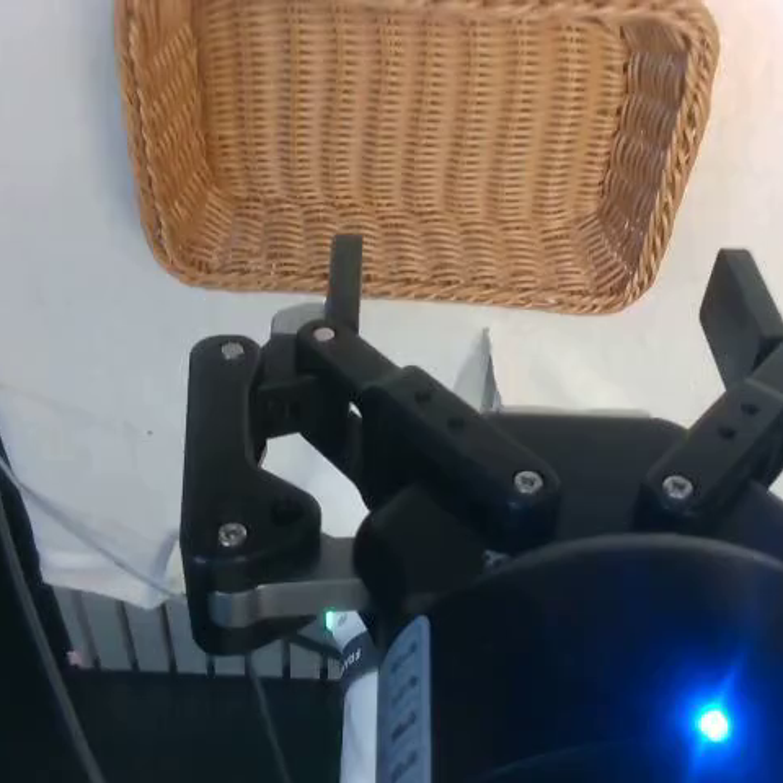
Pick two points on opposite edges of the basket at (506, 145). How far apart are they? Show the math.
Actual size: about 30.0 cm
Opposite edges: (132, 156), (694, 156)
Size in pixels = 694 - 132 = 562 px
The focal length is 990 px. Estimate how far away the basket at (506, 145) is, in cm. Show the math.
Depth = focal length * actual size / size in pixels = 990 * 30.0 / 562 = 52.8 cm
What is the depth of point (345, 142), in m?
0.582
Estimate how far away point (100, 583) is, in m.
0.942
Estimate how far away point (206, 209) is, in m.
0.600
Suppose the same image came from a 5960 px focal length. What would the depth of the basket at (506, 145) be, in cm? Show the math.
Depth = focal length * actual size / size in pixels = 5960 * 30.0 / 562 = 318.1 cm
